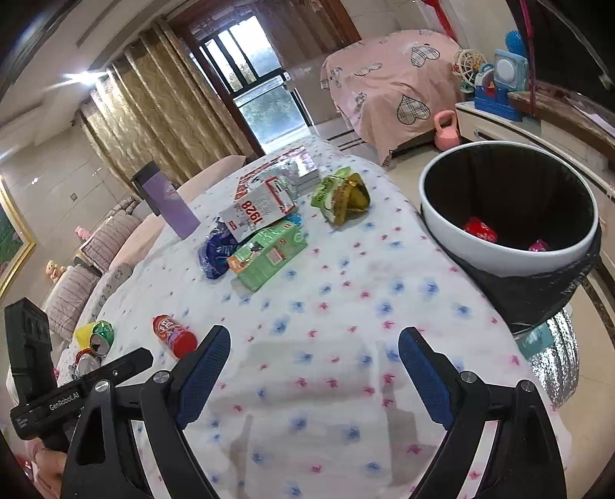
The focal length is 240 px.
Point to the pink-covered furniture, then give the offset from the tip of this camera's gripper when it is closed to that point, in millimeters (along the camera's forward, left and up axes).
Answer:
[388,84], offset (927, -450, 1085)

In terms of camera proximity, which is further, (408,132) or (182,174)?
(182,174)

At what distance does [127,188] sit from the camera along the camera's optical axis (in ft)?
6.818

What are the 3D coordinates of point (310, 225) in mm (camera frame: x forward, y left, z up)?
(297, 3, 46)

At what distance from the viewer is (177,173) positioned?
2098 mm

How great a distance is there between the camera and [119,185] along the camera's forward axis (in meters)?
2.056

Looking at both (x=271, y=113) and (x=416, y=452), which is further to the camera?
(x=271, y=113)

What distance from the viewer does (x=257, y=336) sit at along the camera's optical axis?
20.8 centimetres

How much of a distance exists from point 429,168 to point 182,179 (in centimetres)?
257.8

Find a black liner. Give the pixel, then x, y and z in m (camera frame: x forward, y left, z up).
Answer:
(507, 209), at (0.237, -0.267, 0.072)

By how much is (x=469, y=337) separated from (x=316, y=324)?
120 mm

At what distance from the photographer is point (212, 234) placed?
298 millimetres

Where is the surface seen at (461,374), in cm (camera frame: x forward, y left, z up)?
(6.8, -5.5, -4.2)

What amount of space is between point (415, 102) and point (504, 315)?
1374 millimetres

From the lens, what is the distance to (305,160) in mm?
402

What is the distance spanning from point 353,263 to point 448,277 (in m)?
0.090

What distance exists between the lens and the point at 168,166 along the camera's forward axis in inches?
79.81

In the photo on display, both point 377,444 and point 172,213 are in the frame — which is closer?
point 377,444

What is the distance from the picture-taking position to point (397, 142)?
3.927ft
